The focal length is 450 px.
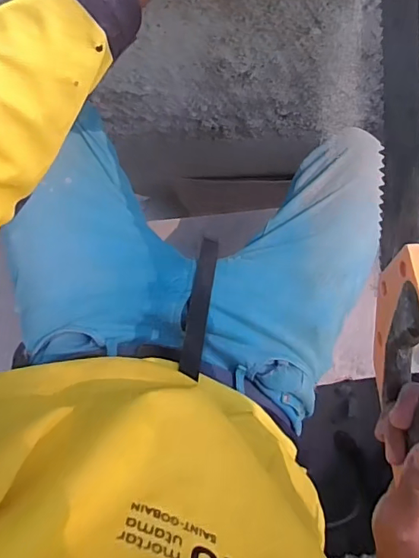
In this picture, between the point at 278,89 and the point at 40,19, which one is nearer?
the point at 40,19

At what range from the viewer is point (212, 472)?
1.130 feet

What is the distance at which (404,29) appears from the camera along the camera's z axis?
0.254m

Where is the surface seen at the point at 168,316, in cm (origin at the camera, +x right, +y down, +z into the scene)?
(-4.2, 3.5, 55.7)

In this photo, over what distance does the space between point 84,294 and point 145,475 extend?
30.1 centimetres

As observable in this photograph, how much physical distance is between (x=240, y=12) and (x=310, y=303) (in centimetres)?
34.5

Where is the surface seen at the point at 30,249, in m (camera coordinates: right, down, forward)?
(-0.209, -0.046, 0.583)

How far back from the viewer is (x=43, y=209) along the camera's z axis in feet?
1.882

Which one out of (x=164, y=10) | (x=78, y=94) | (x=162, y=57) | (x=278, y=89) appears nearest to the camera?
(x=78, y=94)

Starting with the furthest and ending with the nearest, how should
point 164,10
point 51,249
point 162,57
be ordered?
point 51,249
point 162,57
point 164,10

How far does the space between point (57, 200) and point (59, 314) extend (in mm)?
137

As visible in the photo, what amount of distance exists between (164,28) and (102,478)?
0.393 metres

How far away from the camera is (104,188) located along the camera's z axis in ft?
1.959

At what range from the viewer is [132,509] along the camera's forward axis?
293mm

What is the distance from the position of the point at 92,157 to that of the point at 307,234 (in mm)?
300

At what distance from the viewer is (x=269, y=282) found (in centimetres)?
56.4

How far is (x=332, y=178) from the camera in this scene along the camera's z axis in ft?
1.824

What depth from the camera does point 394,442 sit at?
0.304 metres

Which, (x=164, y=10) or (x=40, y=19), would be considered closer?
(x=40, y=19)

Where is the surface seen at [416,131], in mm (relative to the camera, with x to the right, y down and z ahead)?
(133, -95, 256)

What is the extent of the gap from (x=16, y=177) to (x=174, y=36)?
0.272 metres

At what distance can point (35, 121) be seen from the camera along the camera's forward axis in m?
0.269

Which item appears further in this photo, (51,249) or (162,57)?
(51,249)
